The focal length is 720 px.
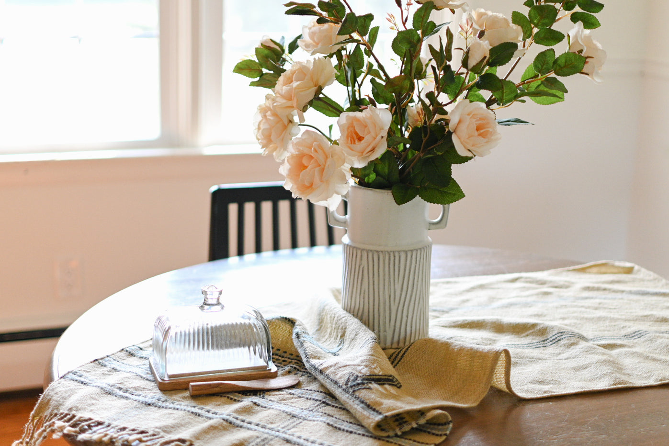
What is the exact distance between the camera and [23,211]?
2257mm

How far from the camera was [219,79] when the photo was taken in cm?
246

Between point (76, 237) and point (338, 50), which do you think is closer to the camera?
point (338, 50)

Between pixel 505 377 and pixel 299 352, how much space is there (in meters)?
0.29

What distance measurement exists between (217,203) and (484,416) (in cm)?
101

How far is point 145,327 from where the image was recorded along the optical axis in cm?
115

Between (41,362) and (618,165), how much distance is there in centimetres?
230

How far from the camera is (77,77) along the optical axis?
7.69 ft

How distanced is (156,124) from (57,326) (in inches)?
29.6

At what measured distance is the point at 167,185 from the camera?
2.41m

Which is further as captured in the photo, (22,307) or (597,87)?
(597,87)

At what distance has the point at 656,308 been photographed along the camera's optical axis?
1.32 m

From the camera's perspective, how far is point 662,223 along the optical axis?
277cm

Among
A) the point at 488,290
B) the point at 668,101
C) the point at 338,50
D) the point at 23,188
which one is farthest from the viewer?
the point at 668,101

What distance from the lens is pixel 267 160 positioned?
2482 mm

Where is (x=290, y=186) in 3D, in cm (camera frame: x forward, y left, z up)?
(91, 6, 5)

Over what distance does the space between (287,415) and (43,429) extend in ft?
0.98

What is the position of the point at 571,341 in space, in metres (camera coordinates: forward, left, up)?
(1.14, -0.38, -0.19)

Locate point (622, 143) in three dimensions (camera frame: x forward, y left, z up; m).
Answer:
(2.89, -1.16, 0.32)

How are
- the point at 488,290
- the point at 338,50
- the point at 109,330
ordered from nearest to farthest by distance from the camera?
the point at 338,50, the point at 109,330, the point at 488,290

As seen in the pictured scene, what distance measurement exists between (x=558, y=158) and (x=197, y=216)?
4.65 feet

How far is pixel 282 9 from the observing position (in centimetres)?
250

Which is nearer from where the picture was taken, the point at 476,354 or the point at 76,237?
the point at 476,354
